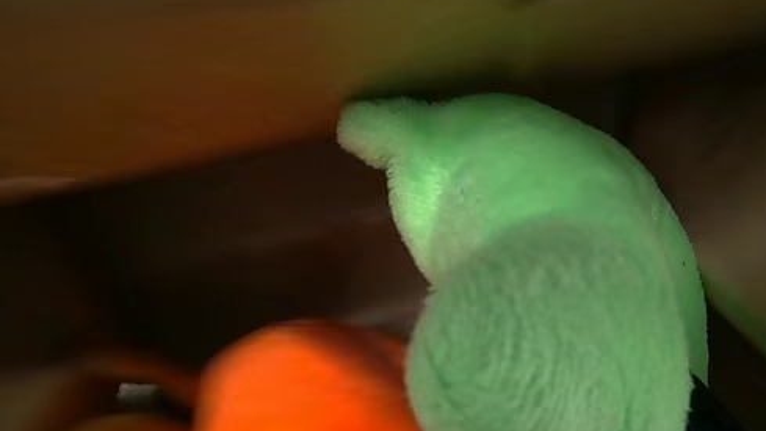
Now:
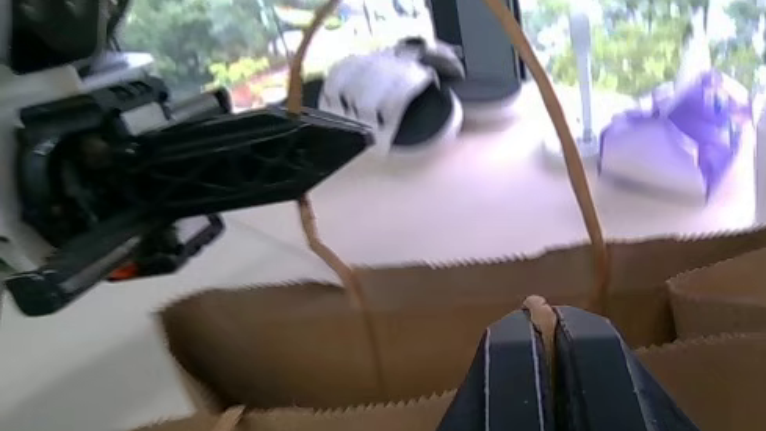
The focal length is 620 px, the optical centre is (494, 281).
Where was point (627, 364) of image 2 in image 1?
on the gripper
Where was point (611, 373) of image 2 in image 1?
on the gripper
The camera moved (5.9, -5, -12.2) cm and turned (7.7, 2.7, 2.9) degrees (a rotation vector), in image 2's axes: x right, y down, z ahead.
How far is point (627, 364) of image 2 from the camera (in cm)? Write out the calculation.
Match in image 1: it moves with the camera, so can't triangulate
Estimated depth ≈ 7.7 cm
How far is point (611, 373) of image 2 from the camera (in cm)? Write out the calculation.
Match in image 1: it moves with the camera, so can't triangulate
Estimated depth ≈ 7.5 cm
